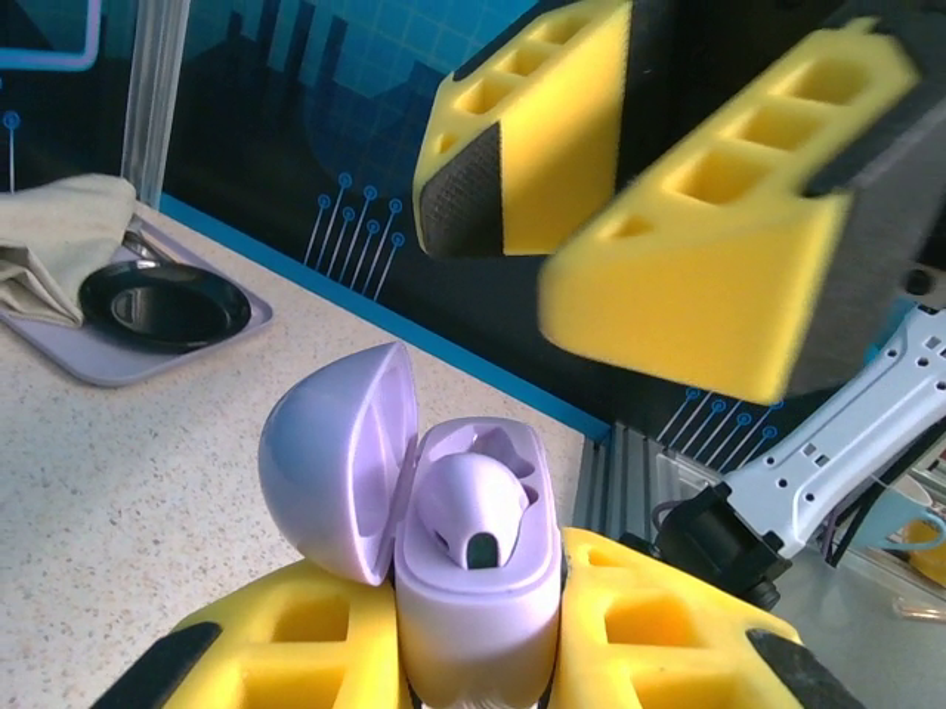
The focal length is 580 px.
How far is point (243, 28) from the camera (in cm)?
68.8
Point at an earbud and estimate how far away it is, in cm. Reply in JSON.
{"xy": [470, 510], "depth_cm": 6.6}
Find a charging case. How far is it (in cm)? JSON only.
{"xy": [476, 613], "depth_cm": 6.1}
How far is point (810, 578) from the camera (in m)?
0.659
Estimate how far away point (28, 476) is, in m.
0.385
